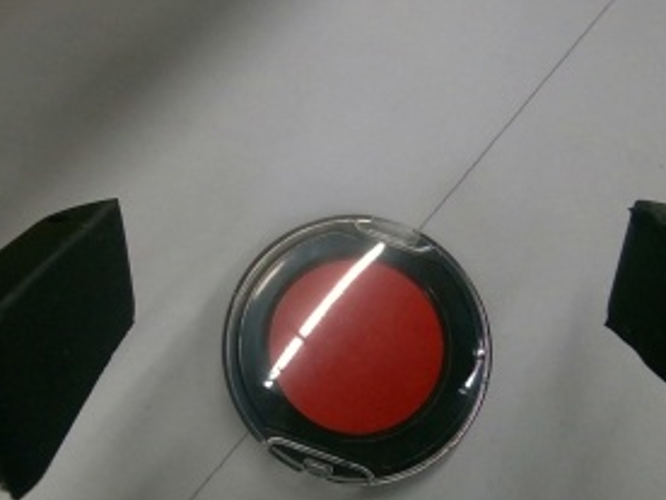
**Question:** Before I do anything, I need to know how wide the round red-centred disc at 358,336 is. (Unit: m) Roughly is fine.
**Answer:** around 0.04 m

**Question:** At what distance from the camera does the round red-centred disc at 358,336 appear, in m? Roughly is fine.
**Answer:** around 0.12 m

